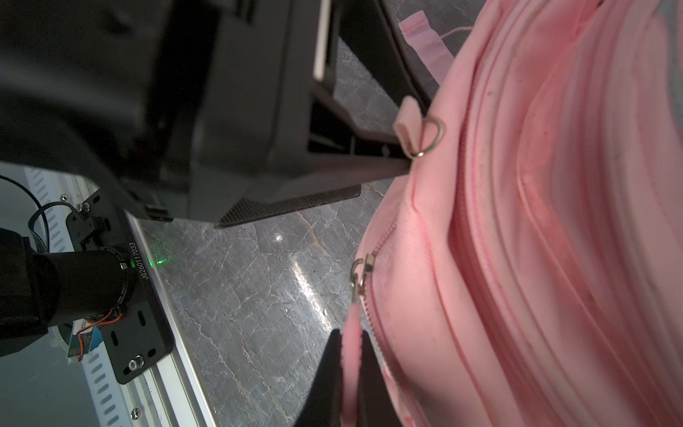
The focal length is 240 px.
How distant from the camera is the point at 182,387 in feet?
0.825

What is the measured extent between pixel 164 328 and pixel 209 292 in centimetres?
6.2

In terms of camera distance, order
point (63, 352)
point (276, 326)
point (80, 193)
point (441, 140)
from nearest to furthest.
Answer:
point (441, 140)
point (276, 326)
point (63, 352)
point (80, 193)

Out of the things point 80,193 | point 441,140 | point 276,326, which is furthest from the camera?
point 80,193

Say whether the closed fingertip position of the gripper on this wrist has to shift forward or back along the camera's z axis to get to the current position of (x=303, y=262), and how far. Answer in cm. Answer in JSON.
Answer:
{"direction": "forward", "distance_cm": 14.0}

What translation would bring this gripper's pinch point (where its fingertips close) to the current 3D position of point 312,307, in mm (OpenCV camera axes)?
(-30, 36, 134)

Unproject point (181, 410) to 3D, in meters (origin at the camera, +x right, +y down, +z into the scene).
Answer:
(-0.169, 0.195, 0.249)

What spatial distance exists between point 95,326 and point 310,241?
0.264 m

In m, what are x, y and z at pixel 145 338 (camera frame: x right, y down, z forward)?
(-0.212, 0.128, 0.256)

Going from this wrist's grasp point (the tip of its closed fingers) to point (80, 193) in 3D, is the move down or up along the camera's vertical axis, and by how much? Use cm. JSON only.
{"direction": "up", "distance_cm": 7.1}

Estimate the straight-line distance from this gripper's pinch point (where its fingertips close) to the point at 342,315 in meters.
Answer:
0.133

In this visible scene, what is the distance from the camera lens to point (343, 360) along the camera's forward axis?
7.7 centimetres

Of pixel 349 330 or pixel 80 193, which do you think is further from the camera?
pixel 80 193

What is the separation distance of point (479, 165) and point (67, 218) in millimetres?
455

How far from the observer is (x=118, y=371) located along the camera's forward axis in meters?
0.260

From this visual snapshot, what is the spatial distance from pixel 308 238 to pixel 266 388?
0.460 feet

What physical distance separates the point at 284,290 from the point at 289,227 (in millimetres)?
58

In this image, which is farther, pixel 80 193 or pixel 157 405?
pixel 80 193

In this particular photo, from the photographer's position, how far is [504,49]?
0.296ft

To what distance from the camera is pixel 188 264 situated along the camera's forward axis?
0.266 m

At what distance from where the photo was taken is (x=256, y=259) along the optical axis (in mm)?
247

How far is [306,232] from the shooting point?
238 millimetres

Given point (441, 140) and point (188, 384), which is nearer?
point (441, 140)

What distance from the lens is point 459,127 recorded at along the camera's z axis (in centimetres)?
8.5

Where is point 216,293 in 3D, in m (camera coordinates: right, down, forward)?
(-0.135, 0.083, 0.254)

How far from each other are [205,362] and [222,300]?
6.2cm

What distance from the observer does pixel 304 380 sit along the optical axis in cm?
22.4
